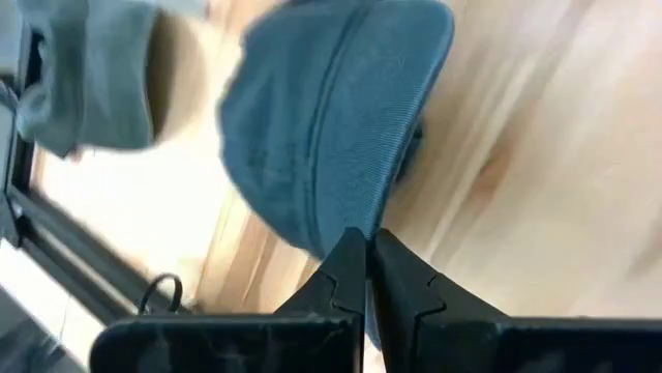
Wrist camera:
(1) What's the z-distance of point <566, 279> from the camera?
[A] 5.0 cm
[B] 22.2 cm
[C] 10.5 cm
[D] 47.0 cm
Solution: [B]
(2) depth from camera for point <639, 135>
[A] 11.6 cm
[B] 19.7 cm
Solution: [B]
(3) Estimate the camera's range to point <633, 105>.
[A] 19.6 cm
[B] 35.6 cm
Solution: [A]
(4) How far does the camera sit from point <577, 237>?
[A] 33.3 cm
[B] 21.6 cm
Solution: [B]
